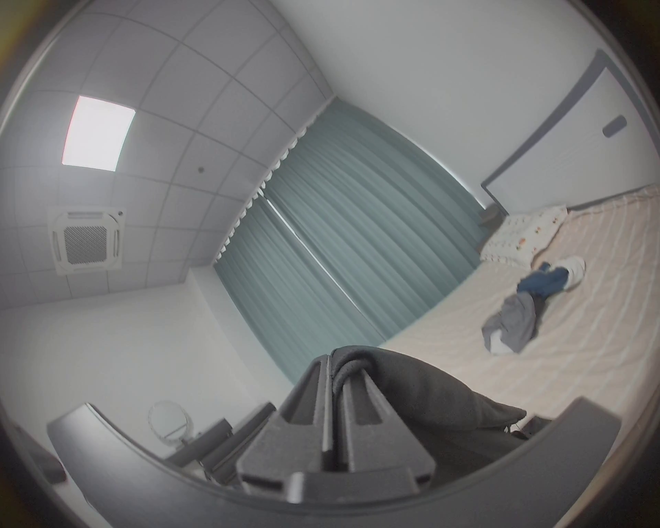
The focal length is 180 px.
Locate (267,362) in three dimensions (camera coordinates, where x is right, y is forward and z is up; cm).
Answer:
(-92.5, 240.9, -148.1)

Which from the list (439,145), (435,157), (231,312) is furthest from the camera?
(231,312)

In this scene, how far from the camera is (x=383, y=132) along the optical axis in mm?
1684

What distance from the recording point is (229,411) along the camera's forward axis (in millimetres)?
1741

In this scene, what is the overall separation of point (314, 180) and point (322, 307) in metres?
1.546

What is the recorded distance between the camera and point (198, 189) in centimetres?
171.0

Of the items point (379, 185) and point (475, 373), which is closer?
point (475, 373)

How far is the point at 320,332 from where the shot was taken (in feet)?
7.030

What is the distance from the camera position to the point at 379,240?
180.9 cm

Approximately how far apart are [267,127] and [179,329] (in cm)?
299.5

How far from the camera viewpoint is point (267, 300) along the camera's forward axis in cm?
244.0

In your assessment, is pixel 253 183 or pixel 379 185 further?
pixel 253 183

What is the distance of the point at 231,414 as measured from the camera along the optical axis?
173.4cm

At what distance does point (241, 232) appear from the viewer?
8.459 ft

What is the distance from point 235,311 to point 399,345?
2486 mm

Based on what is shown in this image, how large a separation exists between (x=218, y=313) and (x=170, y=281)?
1.067 m

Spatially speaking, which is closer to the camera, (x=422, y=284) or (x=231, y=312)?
(x=422, y=284)

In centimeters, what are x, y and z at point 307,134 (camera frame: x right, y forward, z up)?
(-28.8, 204.3, 172.0)

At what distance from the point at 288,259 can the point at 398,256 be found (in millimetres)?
1333

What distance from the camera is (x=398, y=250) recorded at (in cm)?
174.2

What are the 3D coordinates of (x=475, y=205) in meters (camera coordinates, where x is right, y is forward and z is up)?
(1.458, 1.414, 0.580)

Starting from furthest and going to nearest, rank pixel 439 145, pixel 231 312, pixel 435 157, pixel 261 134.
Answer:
pixel 231 312 > pixel 261 134 > pixel 435 157 > pixel 439 145

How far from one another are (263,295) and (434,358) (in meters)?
2.262
